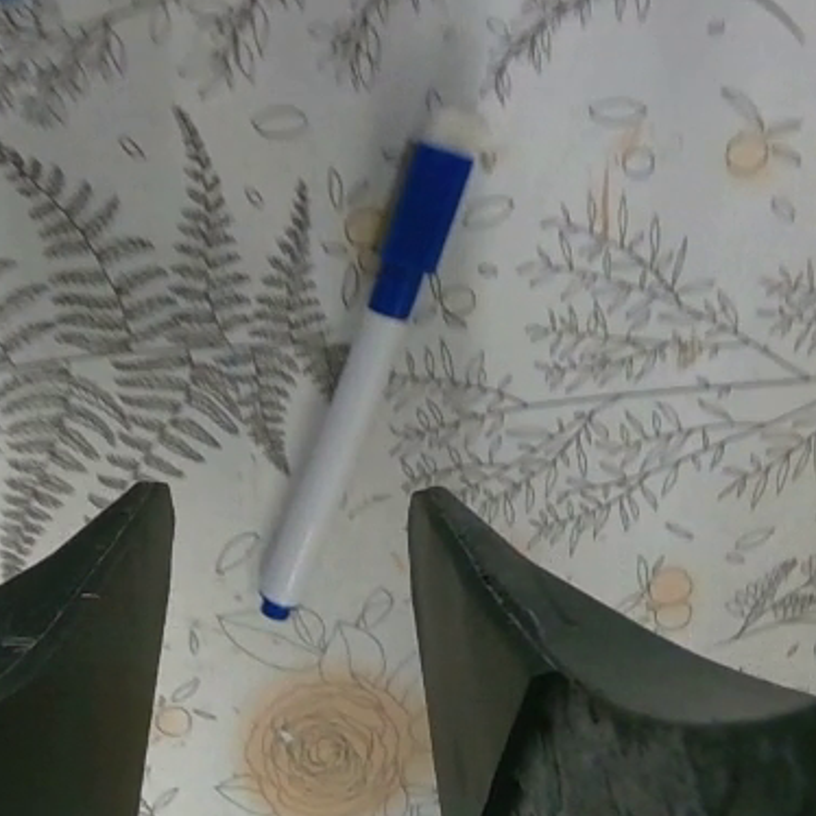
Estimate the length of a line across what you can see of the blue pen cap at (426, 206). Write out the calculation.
True span ≈ 3.4 cm
Edge pixels: (390, 314), (446, 147)
Span in the image = √((446 - 390)² + (314 - 147)²) = 176 px
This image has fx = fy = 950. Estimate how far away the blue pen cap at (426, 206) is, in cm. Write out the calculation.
Distance = focal length · true span / span in the image = 950 · 3.4 / 176 = 18.4 cm
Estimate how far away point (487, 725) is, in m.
0.089
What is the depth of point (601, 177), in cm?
19.1
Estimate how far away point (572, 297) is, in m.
0.198
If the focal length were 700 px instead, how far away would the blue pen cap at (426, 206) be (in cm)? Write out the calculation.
Distance = focal length · true span / span in the image = 700 · 3.4 / 176 = 13.5 cm
